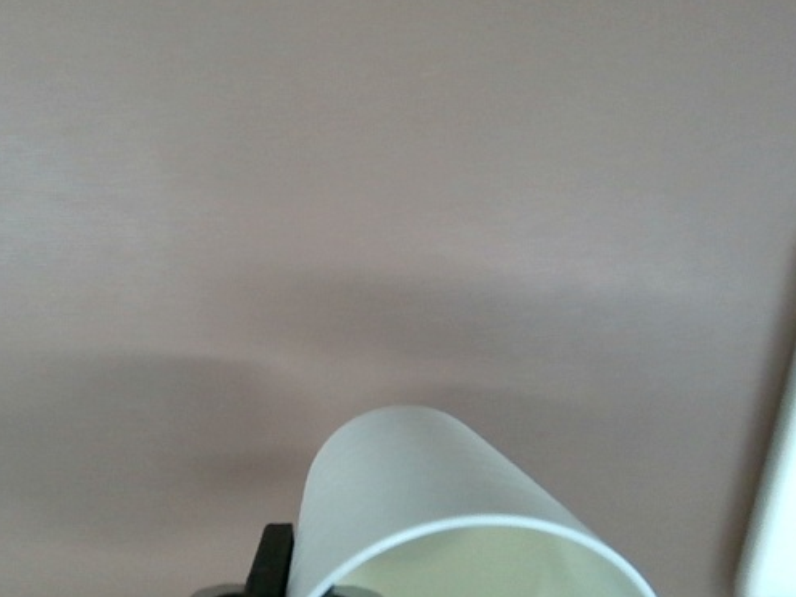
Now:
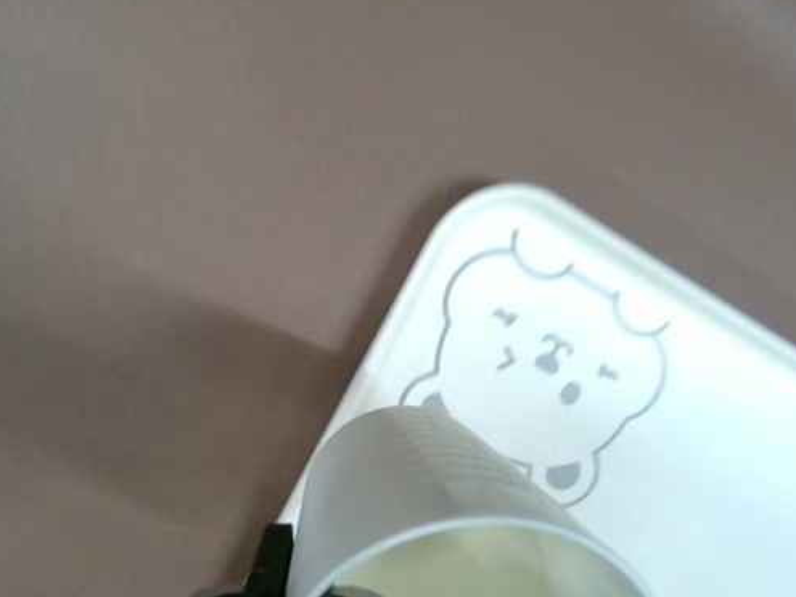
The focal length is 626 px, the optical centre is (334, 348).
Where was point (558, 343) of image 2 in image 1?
out of view
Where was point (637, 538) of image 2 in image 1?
out of view
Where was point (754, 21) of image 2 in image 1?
out of view
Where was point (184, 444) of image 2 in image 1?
[676, 469]
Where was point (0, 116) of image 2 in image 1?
[516, 279]
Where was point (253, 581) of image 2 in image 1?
on the gripper
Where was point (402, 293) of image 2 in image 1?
out of view
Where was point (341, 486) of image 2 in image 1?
moved
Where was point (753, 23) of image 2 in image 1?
out of view
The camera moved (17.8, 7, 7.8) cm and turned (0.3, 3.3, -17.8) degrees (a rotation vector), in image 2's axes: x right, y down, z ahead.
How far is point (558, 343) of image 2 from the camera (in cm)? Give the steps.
Same point in image 1: out of view, so can't triangulate
Depth by eye ~ 24.1 cm
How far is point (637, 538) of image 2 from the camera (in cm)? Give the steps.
Same point in image 1: out of view, so can't triangulate
Depth by eye ~ 26.6 cm
